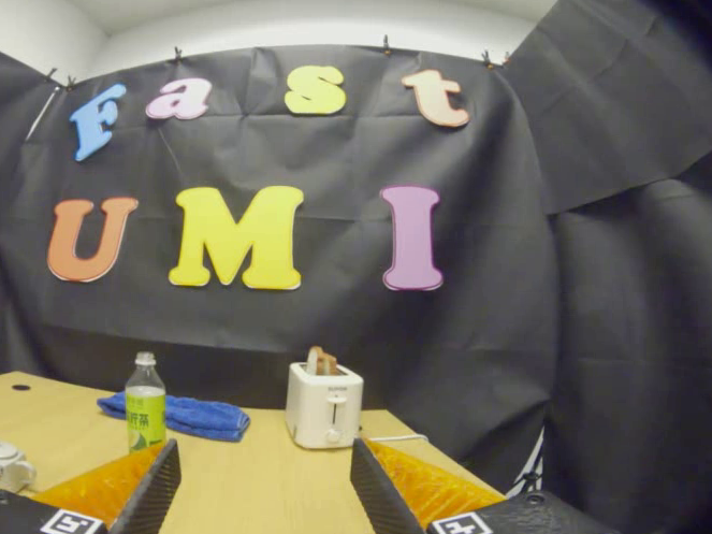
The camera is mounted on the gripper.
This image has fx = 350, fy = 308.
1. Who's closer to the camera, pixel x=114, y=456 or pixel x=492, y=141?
pixel x=114, y=456
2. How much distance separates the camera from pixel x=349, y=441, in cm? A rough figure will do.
59
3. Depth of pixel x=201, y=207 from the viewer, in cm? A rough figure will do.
90
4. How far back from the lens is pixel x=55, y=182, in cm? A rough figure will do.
89
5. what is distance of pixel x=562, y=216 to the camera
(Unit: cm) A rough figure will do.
80
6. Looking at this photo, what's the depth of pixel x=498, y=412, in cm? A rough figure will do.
77
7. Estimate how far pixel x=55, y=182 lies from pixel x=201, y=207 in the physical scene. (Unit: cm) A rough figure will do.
69
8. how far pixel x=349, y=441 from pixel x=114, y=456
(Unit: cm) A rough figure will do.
44
